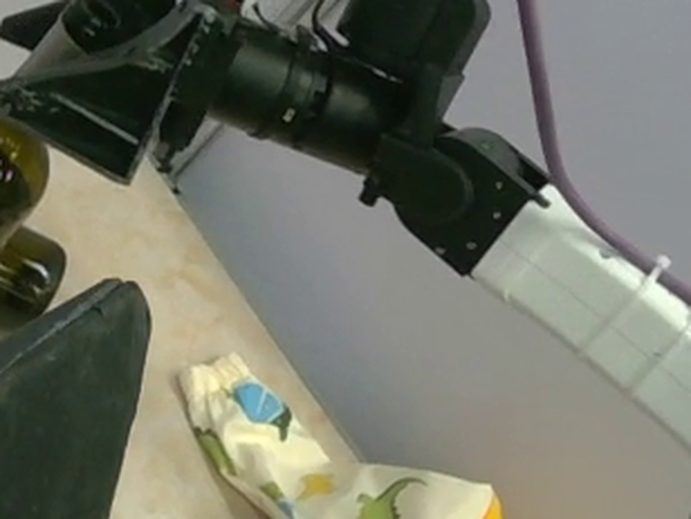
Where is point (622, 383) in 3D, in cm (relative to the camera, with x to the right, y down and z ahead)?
(14.1, 6.2, 48.8)

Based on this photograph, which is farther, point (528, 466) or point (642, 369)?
point (528, 466)

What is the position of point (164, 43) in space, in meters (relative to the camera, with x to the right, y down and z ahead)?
(-0.081, -0.098, 0.439)

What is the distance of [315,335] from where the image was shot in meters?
1.032

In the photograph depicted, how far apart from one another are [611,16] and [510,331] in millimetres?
310

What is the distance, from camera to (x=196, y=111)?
1.534 ft

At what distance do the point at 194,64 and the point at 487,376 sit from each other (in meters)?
0.576

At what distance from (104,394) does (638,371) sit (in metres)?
0.393

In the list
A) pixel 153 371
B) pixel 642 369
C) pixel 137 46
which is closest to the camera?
pixel 137 46

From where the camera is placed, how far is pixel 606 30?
2.807 ft

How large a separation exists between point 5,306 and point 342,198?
405 millimetres

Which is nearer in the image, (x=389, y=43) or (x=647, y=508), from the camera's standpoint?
(x=389, y=43)

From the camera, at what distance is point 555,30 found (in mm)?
880

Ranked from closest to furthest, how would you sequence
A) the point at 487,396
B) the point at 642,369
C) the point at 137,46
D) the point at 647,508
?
the point at 137,46 < the point at 642,369 < the point at 647,508 < the point at 487,396

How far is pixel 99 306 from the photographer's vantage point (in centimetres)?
13.4

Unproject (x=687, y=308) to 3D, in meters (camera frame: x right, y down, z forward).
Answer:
(0.171, 0.025, 0.477)

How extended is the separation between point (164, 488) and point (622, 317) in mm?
395

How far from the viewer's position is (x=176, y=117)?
0.476 m

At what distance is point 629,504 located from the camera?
0.885m

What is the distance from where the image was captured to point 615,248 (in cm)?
49.1

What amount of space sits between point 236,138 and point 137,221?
176mm

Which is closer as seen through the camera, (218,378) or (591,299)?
(591,299)

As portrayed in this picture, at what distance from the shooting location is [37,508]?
11.3 cm
